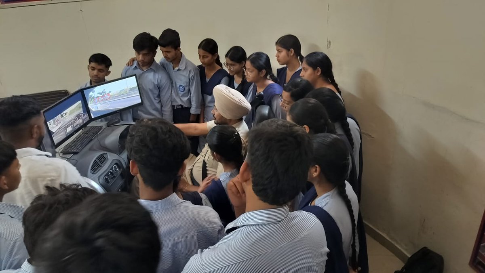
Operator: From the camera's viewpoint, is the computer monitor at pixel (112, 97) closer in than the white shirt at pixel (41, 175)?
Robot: no
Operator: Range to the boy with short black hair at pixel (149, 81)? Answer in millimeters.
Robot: Somewhere near 3641 millimeters.
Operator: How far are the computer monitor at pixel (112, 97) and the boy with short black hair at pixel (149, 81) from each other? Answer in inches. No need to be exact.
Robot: Close to 17 inches.
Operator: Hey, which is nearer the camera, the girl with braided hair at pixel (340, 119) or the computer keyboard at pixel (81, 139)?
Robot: The girl with braided hair is closer to the camera.
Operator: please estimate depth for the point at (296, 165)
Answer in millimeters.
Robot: Around 1539 millimeters.
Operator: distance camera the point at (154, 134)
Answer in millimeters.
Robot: 1775 millimeters.
